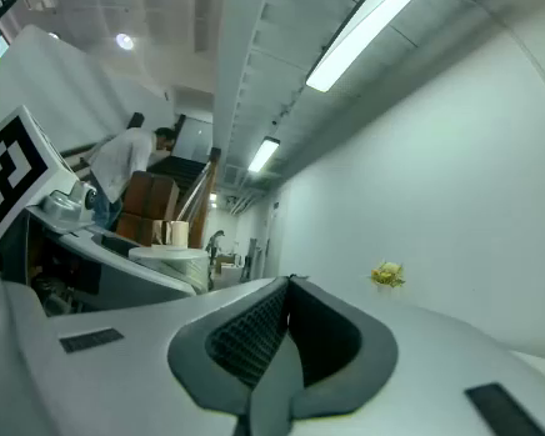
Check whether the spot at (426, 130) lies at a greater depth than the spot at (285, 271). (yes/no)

no

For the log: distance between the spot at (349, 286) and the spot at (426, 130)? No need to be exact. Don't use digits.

four feet

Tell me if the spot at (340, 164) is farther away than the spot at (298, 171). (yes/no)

no

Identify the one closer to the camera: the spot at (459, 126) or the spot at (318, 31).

the spot at (459, 126)

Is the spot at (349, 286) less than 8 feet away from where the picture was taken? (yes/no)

yes

